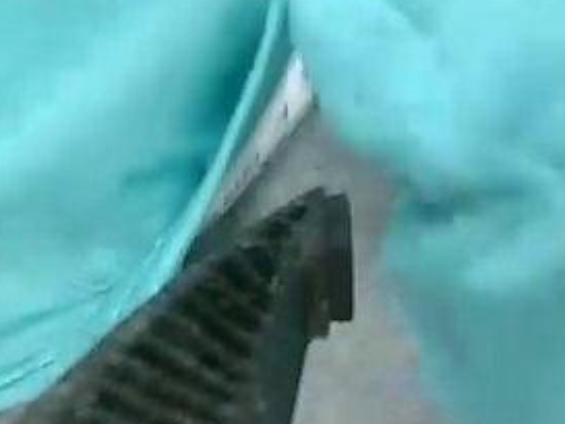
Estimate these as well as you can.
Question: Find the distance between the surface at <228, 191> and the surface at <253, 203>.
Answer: 10 millimeters.

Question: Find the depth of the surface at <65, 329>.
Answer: 218 millimeters.

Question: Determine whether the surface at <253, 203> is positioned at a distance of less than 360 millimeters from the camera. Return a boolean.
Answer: True

